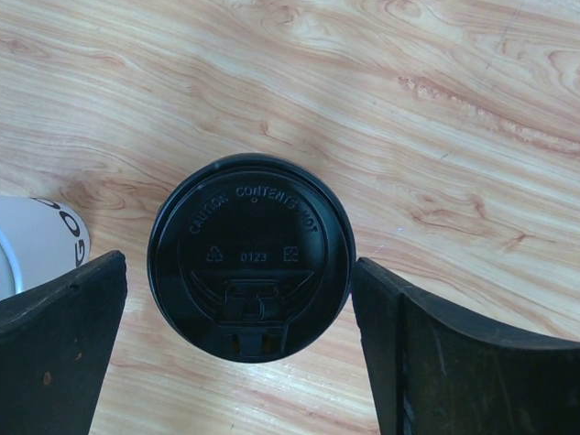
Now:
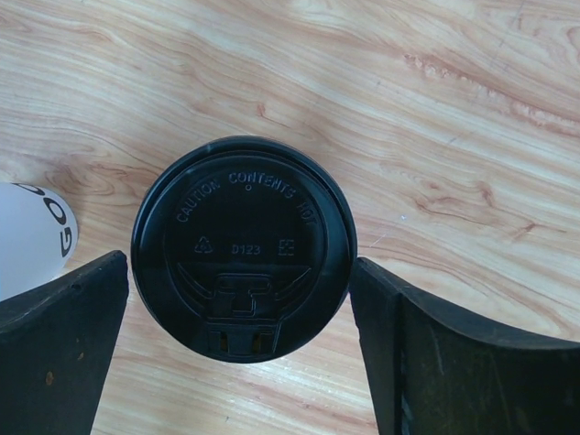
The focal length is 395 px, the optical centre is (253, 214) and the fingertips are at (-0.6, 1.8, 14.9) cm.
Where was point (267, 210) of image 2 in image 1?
[272, 219]
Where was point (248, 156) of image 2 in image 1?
[254, 171]
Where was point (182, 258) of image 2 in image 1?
[195, 267]
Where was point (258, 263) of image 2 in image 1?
[265, 269]
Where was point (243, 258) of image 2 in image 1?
[251, 265]
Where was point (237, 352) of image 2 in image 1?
[248, 352]
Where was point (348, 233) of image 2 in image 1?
[347, 241]
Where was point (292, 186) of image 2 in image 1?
[294, 197]
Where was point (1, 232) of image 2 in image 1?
[24, 242]
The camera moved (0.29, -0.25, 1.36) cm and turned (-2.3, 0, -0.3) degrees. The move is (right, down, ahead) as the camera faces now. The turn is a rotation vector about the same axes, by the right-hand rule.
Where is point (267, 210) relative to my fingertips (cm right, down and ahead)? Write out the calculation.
In image 1: (272, 219)
Lens distortion: small
Corrected for the turn = (272, 219) rotated by (2.3, 0, 0.3) degrees = (272, 203)
Shift in y = 203 - 210 = -7 px, too small to triangulate
Estimated depth ≈ 14.3 cm
Right of the camera = (x - centre x) * depth / focal length = (267 - 253) * 14.3 / 395 = 0.5 cm
Down from the camera = (y - centre y) * depth / focal length = (210 - 214) * 14.3 / 395 = -0.1 cm
From the fingertips = (right, down, depth) - fingertips = (0.5, -0.1, 14.3) - (-0.6, 1.8, 14.9) = (1.1, -1.9, -0.6) cm
Would the fingertips close on that exact spot? maybe
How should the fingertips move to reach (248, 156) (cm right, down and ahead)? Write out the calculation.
In image 1: (254, 171)
Lens distortion: small
Corrected for the turn = (254, 171) rotated by (2.3, 0, 0.3) degrees = (254, 155)
Shift in x = 254 - 248 = 6 px, too small to triangulate
Estimated depth ≈ 14.0 cm
Right of the camera = (x - centre x) * depth / focal length = (248 - 253) * 14.0 / 395 = -0.2 cm
Down from the camera = (y - centre y) * depth / focal length = (156 - 214) * 14.0 / 395 = -2.1 cm
From the fingertips = (right, down, depth) - fingertips = (-0.2, -2.1, 14.0) - (-0.6, 1.8, 14.9) = (0.4, -3.9, -0.9) cm
Would the fingertips close on that exact spot? no
